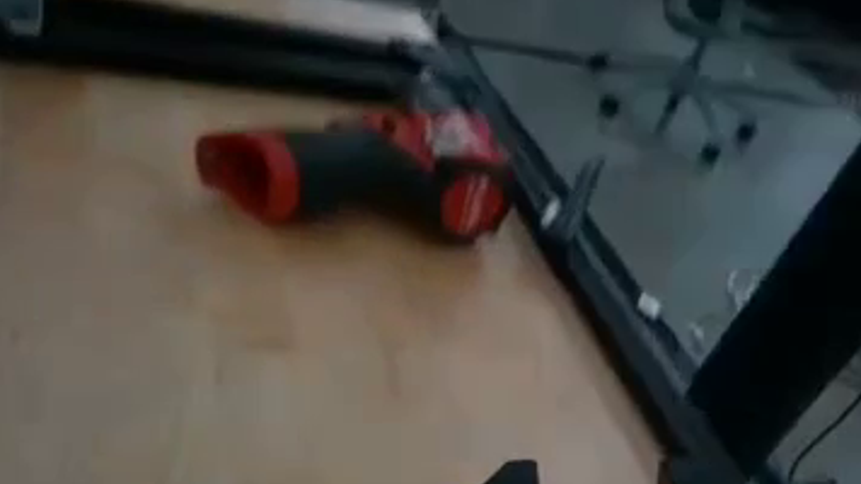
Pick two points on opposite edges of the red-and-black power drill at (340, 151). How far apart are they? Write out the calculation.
True span ≈ 16.8 cm
Endpoints: (202, 138), (508, 168)
Span in the image = √((508 − 202)² + (168 − 138)²) = 307 px
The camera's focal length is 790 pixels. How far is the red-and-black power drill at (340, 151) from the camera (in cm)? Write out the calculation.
Depth = focal length × true span / span in the image = 790 × 16.8 / 307 = 43.2 cm
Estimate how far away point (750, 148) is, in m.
2.97
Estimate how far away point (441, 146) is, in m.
0.45
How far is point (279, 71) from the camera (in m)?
0.53
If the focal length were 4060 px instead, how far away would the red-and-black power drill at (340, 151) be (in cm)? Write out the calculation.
Depth = focal length × true span / span in the image = 4060 × 16.8 / 307 = 222.2 cm
